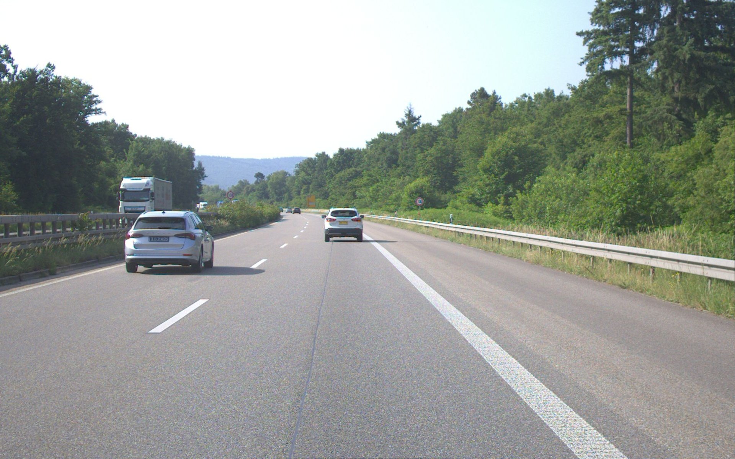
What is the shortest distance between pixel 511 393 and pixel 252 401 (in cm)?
223

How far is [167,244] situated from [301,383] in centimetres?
1722

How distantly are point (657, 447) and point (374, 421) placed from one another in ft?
6.73

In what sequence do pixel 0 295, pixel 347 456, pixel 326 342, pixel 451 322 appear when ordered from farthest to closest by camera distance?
pixel 0 295, pixel 451 322, pixel 326 342, pixel 347 456

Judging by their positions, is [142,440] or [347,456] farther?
[142,440]

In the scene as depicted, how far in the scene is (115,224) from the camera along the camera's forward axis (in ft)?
148

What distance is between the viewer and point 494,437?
891 centimetres

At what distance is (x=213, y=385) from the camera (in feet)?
37.6

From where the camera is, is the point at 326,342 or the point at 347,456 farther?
the point at 326,342

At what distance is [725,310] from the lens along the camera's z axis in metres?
19.0

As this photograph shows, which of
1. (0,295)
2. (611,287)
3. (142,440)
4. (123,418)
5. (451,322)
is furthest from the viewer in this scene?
(611,287)

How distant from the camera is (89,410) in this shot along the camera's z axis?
995 cm

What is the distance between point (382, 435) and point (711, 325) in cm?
988

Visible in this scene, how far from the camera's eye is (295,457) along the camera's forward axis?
320 inches

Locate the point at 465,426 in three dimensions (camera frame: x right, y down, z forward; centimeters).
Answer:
(72, 143, 939)

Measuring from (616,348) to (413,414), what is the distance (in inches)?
217

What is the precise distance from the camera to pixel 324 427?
367 inches

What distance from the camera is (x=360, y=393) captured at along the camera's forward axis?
11026 millimetres

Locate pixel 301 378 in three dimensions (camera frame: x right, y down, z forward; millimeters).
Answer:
(-581, 1392, 11926)

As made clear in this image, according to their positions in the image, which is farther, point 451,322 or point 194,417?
point 451,322

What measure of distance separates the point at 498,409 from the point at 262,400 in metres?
1.89

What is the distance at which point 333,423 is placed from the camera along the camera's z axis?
9480mm

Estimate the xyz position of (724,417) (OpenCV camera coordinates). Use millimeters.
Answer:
(2708, 1446, 9888)
